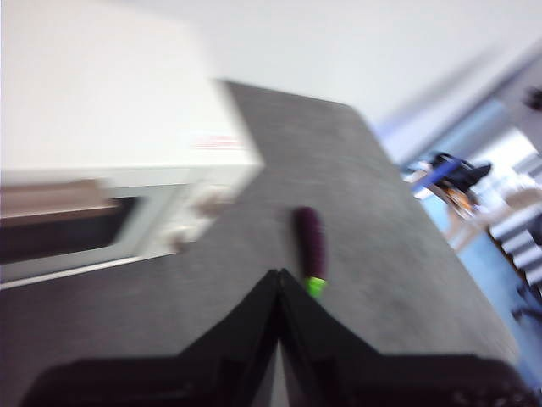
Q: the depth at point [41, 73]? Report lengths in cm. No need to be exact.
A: 29 cm
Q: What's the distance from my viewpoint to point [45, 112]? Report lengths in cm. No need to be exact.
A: 27 cm
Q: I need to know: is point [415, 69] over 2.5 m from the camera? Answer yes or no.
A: No
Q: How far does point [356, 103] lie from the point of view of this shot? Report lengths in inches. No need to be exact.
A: 44 in
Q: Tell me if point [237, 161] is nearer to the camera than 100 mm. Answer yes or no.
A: No
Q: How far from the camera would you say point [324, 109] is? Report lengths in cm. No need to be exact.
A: 102 cm
